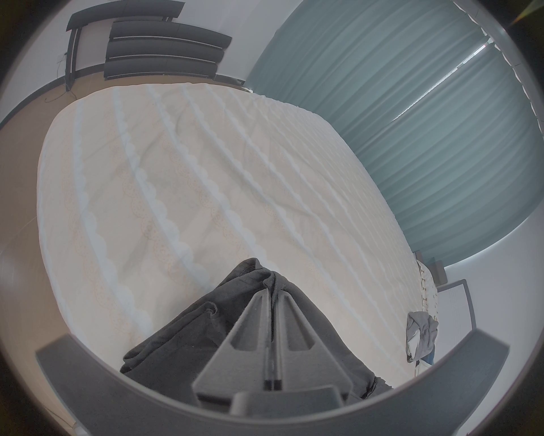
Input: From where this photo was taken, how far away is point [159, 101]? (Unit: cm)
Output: 19.3
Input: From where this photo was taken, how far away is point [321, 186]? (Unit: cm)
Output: 38.4
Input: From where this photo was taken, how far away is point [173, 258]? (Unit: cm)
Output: 13.4
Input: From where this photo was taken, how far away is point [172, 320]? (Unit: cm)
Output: 10.8
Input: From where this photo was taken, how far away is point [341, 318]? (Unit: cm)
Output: 22.3
